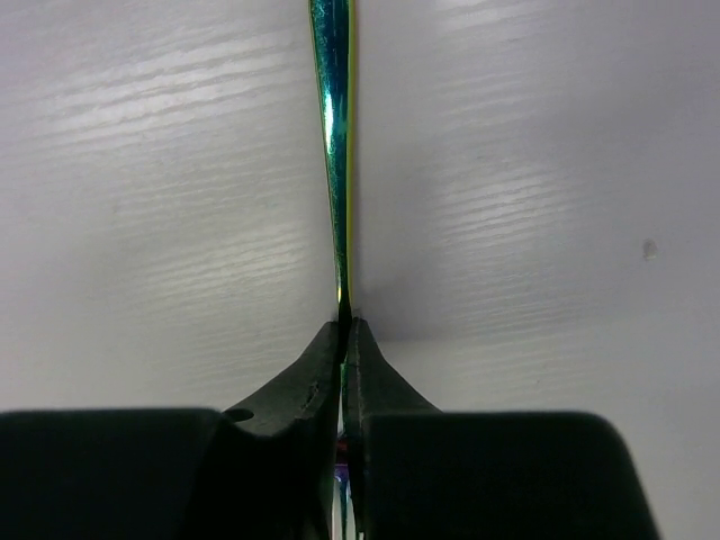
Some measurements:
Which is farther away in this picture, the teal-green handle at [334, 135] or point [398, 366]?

point [398, 366]

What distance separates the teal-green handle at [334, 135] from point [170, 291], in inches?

approx. 3.1in

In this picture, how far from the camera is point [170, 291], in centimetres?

approx. 14.9cm

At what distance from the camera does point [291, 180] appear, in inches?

approx. 5.0in

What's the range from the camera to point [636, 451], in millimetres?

approx. 167mm

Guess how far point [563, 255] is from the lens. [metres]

approx. 0.133m

